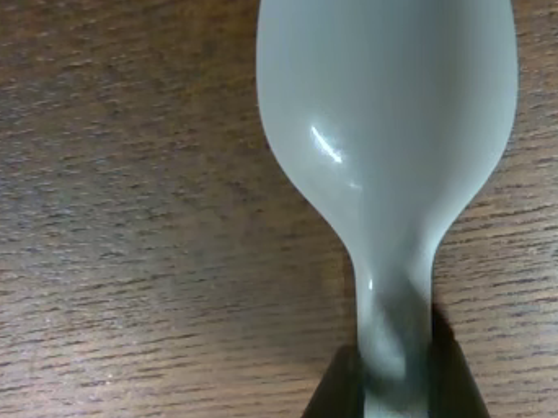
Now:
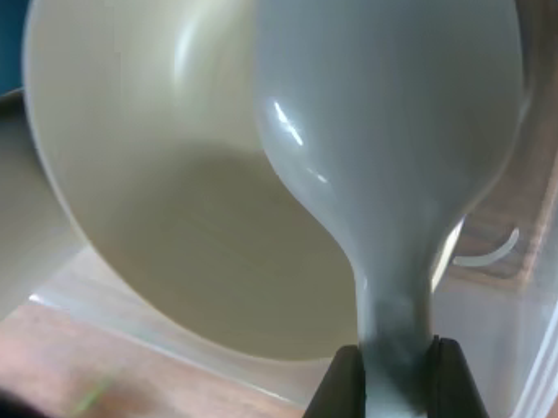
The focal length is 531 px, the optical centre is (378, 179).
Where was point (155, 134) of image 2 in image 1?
out of view
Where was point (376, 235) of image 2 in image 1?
moved
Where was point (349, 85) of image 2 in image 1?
moved
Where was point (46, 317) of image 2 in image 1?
out of view
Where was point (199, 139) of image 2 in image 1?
out of view
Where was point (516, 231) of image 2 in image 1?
out of view
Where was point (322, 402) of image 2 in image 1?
on the gripper
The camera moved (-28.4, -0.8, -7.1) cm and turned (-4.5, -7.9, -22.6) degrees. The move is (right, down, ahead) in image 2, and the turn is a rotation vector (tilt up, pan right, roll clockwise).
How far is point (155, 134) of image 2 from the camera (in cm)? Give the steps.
Match in image 1: out of view, so can't triangulate
Depth ~ 23.8 cm
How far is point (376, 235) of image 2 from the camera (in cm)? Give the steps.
Match in image 1: it moved, so can't triangulate
Depth ~ 8.5 cm
